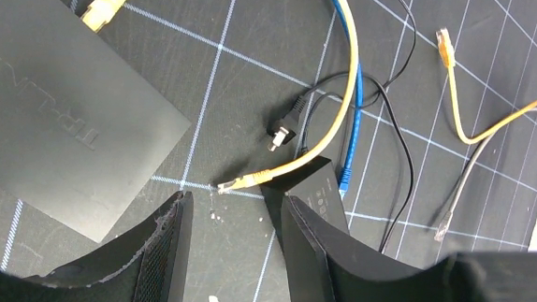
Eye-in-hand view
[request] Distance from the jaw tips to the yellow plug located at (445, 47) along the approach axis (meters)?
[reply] Still 0.290 meters.
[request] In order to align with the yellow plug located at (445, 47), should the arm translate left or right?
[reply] Should be right.
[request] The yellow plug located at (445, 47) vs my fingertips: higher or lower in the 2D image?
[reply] In the 2D image, the yellow plug located at (445, 47) appears higher than the fingertips.
